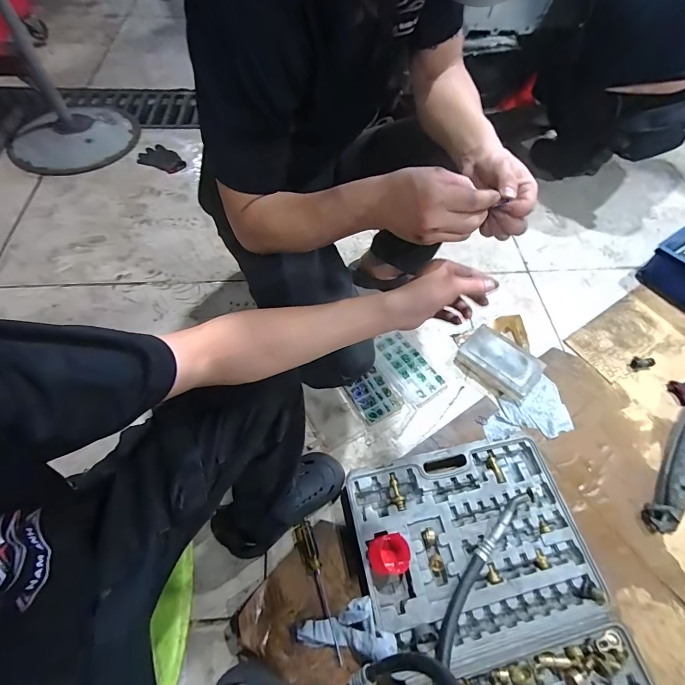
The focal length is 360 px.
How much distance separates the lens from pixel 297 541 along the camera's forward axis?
2.409ft

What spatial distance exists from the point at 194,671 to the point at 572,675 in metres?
0.654

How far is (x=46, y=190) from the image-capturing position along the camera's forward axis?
1247 millimetres

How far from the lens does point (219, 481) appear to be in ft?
1.394

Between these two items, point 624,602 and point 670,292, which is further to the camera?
point 670,292

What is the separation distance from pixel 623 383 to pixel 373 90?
3.144ft

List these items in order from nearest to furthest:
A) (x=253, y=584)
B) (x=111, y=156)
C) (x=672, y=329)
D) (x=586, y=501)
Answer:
(x=253, y=584)
(x=586, y=501)
(x=672, y=329)
(x=111, y=156)

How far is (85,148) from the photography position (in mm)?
1410

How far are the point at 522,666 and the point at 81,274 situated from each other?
1.415 m

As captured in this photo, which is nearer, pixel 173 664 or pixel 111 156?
pixel 173 664

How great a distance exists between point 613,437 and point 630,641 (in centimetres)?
42.0

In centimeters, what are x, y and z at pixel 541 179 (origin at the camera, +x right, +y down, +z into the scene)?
(79.9, -65.3, 143.9)

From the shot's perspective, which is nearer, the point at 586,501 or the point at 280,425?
the point at 280,425

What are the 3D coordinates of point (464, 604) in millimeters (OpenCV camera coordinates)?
(226, 486, 663)

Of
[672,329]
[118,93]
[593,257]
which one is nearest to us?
[672,329]

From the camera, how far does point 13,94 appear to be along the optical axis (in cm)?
157.6

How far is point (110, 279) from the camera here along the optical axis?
42.63 inches

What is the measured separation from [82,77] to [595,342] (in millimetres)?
2820

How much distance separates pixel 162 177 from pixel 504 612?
1637 millimetres

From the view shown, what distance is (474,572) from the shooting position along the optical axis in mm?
683

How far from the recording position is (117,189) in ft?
4.259

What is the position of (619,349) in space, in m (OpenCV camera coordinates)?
(0.798, 0.020, 1.031)

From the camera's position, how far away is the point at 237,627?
2.156 feet
